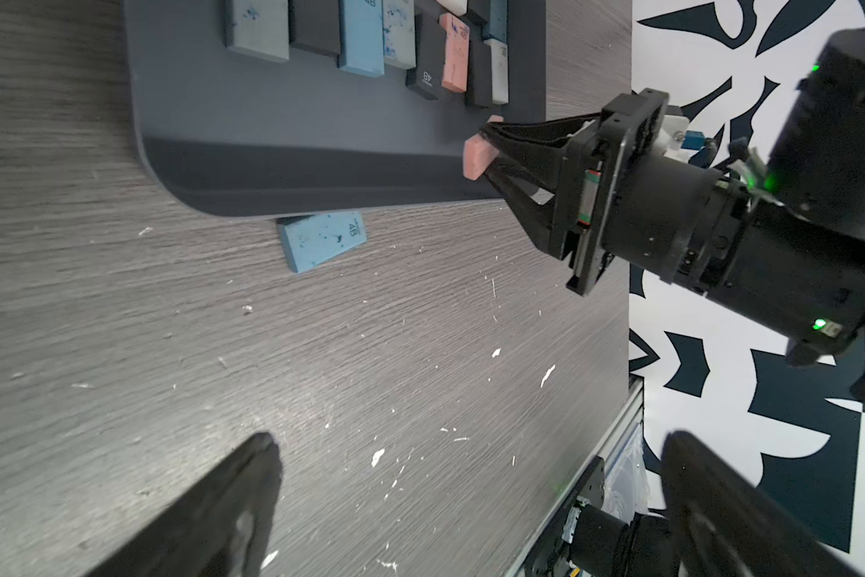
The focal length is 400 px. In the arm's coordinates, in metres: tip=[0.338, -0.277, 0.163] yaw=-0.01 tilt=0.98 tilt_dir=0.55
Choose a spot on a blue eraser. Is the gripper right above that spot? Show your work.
Blue eraser: pixel (315, 236)
Where the gripper would land: (218, 347)
Offset right in the picture ≈ 0.043 m
Offset up in the picture ≈ 0.047 m
Picture right, in the arm's axes = (cos(yaw), sin(yaw)) = (cos(-0.01), sin(-0.01)) = (1.000, -0.010)
Picture up, in the arm's axes = (-sin(yaw), cos(yaw)) = (0.010, 1.000)
Move = offset right · picture right + offset up · picture up = 0.043 · (1.000, -0.010) + 0.047 · (0.010, 1.000) = (0.043, 0.047) m
Goal = tip + move = (0.338, -0.277) + (0.043, 0.047) = (0.381, -0.230) m
Distance to move = √(0.043² + 0.047²) = 0.064 m
Lined up (within 0.02 m)? 0.064 ≥ 0.02, so no
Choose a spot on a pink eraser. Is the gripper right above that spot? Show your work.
Pink eraser: pixel (454, 82)
Where the gripper would land: (218, 347)
Offset right in the picture ≈ 0.148 m
Offset up in the picture ≈ 0.148 m
Picture right, in the arm's axes = (cos(yaw), sin(yaw)) = (cos(-0.01), sin(-0.01)) = (1.000, -0.010)
Picture up, in the arm's axes = (-sin(yaw), cos(yaw)) = (0.010, 1.000)
Move = offset right · picture right + offset up · picture up = 0.148 · (1.000, -0.010) + 0.148 · (0.010, 1.000) = (0.149, 0.147) m
Goal = tip + move = (0.338, -0.277) + (0.149, 0.147) = (0.487, -0.130) m
Distance to move = √(0.149² + 0.147²) = 0.209 m
Lined up (within 0.02 m)? 0.209 ≥ 0.02, so no
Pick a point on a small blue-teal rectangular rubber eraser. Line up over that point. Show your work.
Small blue-teal rectangular rubber eraser: pixel (363, 38)
Where the gripper would land: (218, 347)
Offset right in the picture ≈ 0.067 m
Offset up in the picture ≈ 0.151 m
Picture right, in the arm's axes = (cos(yaw), sin(yaw)) = (cos(-0.01), sin(-0.01)) = (1.000, -0.010)
Picture up, in the arm's axes = (-sin(yaw), cos(yaw)) = (0.010, 1.000)
Move = offset right · picture right + offset up · picture up = 0.067 · (1.000, -0.010) + 0.151 · (0.010, 1.000) = (0.069, 0.150) m
Goal = tip + move = (0.338, -0.277) + (0.069, 0.150) = (0.407, -0.127) m
Distance to move = √(0.069² + 0.150²) = 0.165 m
Lined up before the move (within 0.02 m)? 0.165 ≥ 0.02, so no
